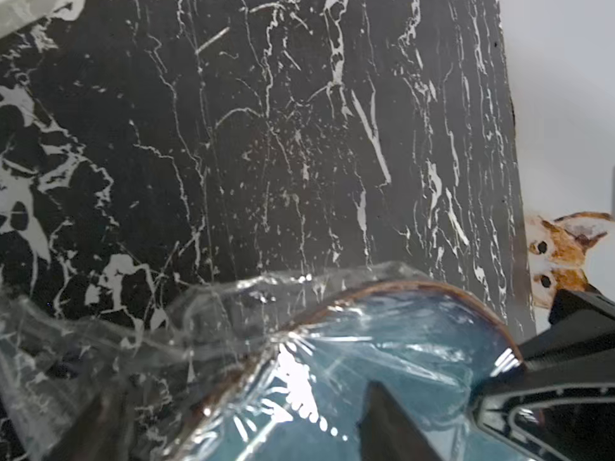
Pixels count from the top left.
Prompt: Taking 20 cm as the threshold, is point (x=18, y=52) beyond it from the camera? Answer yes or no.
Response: no

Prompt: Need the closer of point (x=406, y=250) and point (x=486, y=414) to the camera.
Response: point (x=486, y=414)

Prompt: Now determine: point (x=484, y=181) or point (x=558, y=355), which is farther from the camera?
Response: point (x=484, y=181)

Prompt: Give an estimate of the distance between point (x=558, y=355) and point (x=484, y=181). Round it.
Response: 33 cm

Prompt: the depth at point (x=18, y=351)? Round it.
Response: 15 cm

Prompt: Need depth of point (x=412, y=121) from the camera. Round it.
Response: 37 cm

